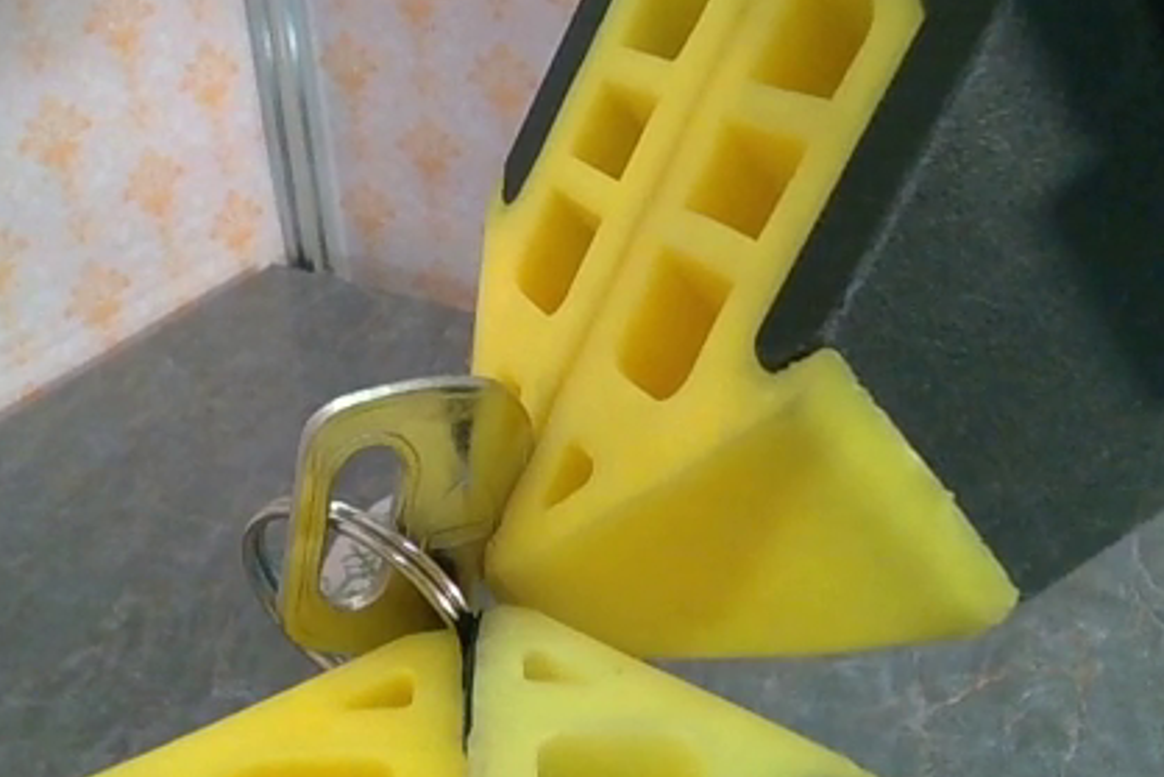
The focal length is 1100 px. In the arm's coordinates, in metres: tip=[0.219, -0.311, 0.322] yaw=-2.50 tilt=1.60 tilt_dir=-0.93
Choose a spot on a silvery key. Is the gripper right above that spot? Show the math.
Silvery key: pixel (407, 466)
Spot straight below the gripper: below the picture
Error right in the picture ≈ -0.005 m
Error up in the picture ≈ 0.006 m
Picture right, in the arm's axes = (cos(yaw), sin(yaw)) = (cos(-2.50), sin(-2.50)) = (-0.801, -0.598)
Picture up, in the arm's axes = (-sin(yaw), cos(yaw)) = (0.598, -0.801)
Move = error right × picture right + error up × picture up = -0.005 × (-0.801, -0.598) + 0.006 × (0.598, -0.801) = (0.008, -0.002) m
New position = tip + move = (0.219, -0.311) + (0.008, -0.002) = (0.227, -0.313) m
Length of the move = √(0.008² + (-0.002)²) = 0.008 m
Lined up (within 0.02 m)? 0.008 < 0.02, so yes
